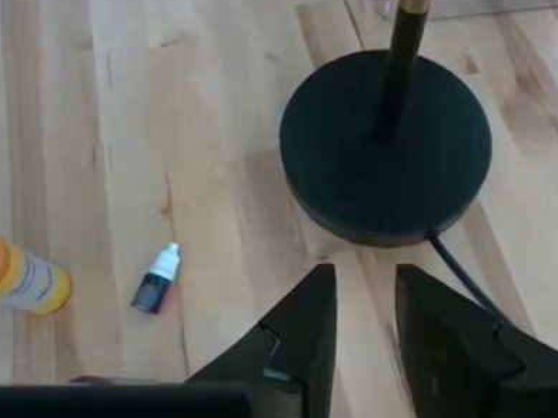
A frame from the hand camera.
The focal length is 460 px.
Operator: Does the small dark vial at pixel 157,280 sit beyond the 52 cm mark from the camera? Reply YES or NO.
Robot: NO
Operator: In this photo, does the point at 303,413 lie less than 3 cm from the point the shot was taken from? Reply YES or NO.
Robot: NO
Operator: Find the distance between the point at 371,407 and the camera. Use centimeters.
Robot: The point at 371,407 sits about 28.5 cm away.
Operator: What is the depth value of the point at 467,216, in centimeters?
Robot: 32.3 cm, roughly.
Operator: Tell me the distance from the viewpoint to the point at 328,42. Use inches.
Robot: Somewhere near 15.5 in.
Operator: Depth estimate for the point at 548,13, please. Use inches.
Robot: Roughly 15.1 in.
